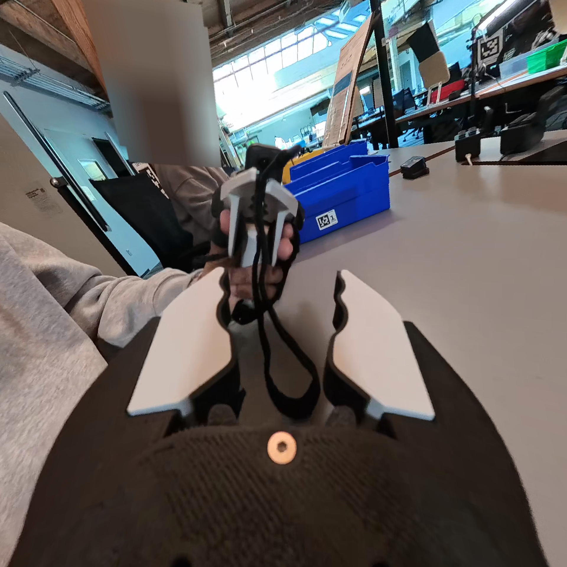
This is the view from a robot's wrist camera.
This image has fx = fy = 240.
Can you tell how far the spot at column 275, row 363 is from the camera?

25.9 centimetres

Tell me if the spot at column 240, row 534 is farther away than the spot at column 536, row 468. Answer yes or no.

No

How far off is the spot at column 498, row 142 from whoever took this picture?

59.0 centimetres

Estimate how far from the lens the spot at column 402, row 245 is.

35.8 centimetres

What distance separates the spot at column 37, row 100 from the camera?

327.3 centimetres

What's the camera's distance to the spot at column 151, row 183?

129.7 centimetres

